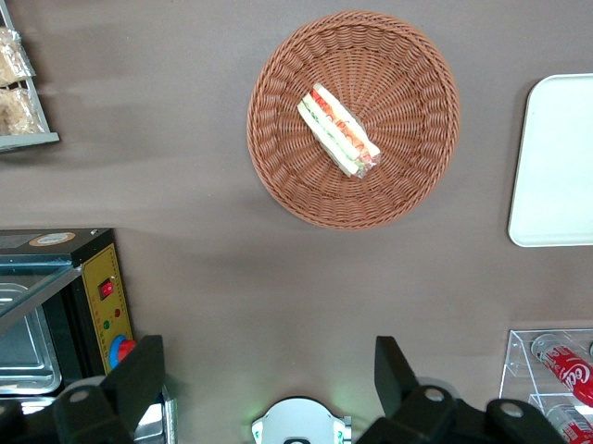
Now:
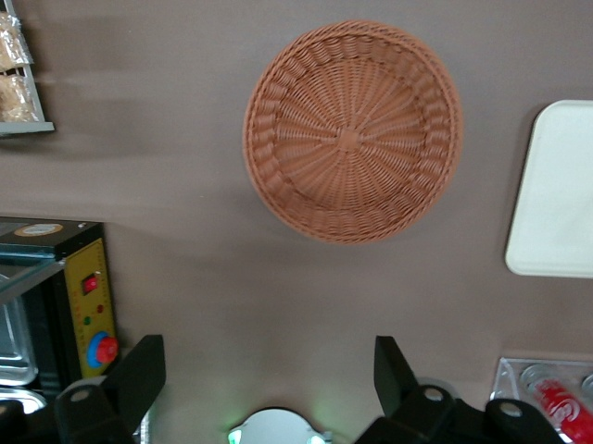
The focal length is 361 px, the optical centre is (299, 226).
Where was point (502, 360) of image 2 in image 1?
[512, 332]
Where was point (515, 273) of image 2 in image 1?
[519, 246]
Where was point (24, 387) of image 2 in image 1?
[50, 394]
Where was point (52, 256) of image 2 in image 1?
[69, 263]
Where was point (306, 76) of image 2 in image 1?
[304, 69]
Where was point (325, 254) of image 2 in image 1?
[334, 242]
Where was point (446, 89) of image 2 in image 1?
[441, 71]
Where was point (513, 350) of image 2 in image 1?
[522, 321]
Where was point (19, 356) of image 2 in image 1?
[42, 365]
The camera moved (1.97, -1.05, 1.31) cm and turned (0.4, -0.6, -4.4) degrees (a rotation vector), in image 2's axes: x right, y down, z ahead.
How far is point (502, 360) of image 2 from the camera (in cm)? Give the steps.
In image 1: (512, 332)
Lens distortion: small
Without the rotation = (512, 332) rotated by (-0.4, 0.6, 4.4) degrees = (509, 352)
Parallax in y = 352 − 360 = -8 px, too small to triangulate
Depth ≈ 63.9 cm
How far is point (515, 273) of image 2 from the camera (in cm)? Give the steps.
In image 1: (519, 246)
Lens distortion: small
Without the rotation = (519, 246) rotated by (-0.4, 0.6, 4.4) degrees = (522, 266)
Parallax in x = 522 − 515 = 7 px, too small to triangulate
Depth ≈ 58.4 cm
